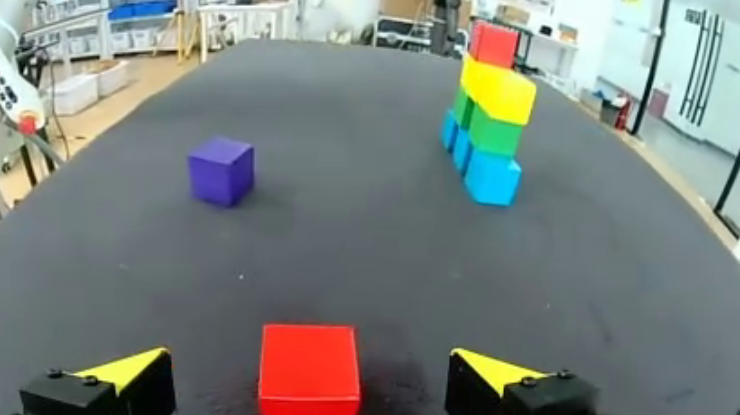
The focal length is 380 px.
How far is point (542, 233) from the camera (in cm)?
23.2
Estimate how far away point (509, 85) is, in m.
0.221
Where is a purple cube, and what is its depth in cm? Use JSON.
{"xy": [221, 168], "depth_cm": 21.5}
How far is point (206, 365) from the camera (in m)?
0.140
